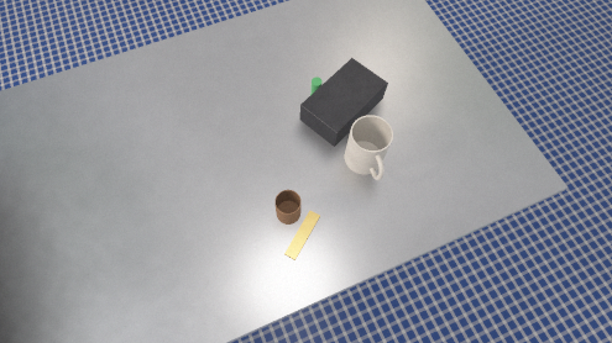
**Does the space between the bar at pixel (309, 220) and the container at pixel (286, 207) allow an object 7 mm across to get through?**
Yes.

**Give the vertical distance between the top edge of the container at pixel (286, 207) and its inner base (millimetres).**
57 mm.

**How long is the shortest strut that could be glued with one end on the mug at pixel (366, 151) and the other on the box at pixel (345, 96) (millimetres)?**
21 mm.

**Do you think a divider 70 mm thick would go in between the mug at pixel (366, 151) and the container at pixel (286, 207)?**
Yes.

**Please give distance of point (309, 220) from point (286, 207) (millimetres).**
55 mm.

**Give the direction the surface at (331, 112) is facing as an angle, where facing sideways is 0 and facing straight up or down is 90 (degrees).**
90 degrees.

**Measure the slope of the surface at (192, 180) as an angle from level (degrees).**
0 degrees.

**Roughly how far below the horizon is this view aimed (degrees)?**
65 degrees.

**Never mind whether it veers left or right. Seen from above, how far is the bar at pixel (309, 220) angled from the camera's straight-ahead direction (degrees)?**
26 degrees.

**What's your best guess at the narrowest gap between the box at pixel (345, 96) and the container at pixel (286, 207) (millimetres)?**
158 mm.

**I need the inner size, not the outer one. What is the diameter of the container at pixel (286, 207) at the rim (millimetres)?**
47 mm.

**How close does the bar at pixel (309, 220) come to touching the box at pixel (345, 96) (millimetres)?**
161 mm.

